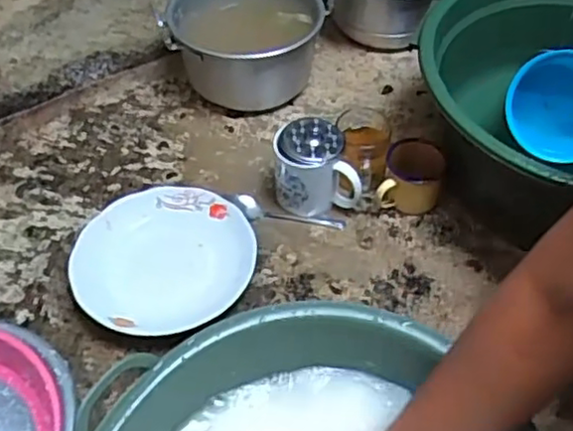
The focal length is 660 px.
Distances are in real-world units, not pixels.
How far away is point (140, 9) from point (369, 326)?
27.65 inches

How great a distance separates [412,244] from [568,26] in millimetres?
392

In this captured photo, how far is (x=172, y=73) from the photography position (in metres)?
0.995

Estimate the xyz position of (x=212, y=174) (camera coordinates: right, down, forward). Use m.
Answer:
(-0.096, -0.056, 0.881)

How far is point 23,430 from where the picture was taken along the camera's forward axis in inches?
24.52

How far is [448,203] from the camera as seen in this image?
2.668 ft

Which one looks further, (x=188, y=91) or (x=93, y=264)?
(x=188, y=91)

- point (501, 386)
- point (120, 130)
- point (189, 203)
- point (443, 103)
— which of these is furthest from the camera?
point (120, 130)

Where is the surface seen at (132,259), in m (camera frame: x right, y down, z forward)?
(-0.170, 0.047, 0.773)

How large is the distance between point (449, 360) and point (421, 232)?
333mm

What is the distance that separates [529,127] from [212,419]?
0.510 m

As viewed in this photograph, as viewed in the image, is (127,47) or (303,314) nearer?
(303,314)

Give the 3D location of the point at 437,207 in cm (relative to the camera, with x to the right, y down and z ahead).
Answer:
(18.9, -1.1, 81.6)

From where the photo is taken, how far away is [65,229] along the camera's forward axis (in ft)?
2.716

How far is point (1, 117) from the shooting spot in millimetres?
938

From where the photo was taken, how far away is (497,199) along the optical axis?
798 mm

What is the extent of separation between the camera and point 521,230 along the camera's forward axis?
0.793 m

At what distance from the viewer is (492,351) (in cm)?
45.0

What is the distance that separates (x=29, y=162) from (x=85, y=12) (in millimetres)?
306

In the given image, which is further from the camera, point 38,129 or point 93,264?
point 38,129

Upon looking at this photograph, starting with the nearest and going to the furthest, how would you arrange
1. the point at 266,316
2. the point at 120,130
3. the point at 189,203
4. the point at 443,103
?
1. the point at 266,316
2. the point at 443,103
3. the point at 189,203
4. the point at 120,130

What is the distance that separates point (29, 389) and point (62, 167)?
0.339 metres

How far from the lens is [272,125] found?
36.76 inches
